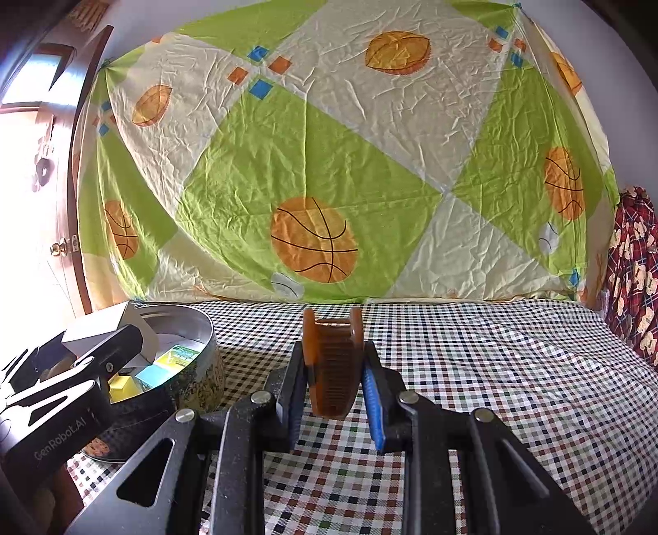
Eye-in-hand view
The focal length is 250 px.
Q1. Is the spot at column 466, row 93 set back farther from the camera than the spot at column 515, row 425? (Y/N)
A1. Y

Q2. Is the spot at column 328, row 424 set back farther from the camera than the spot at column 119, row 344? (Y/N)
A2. Y

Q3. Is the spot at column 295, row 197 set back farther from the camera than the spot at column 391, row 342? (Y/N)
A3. Y

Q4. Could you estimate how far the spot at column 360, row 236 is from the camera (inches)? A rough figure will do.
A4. The spot at column 360, row 236 is at a depth of 17 inches.

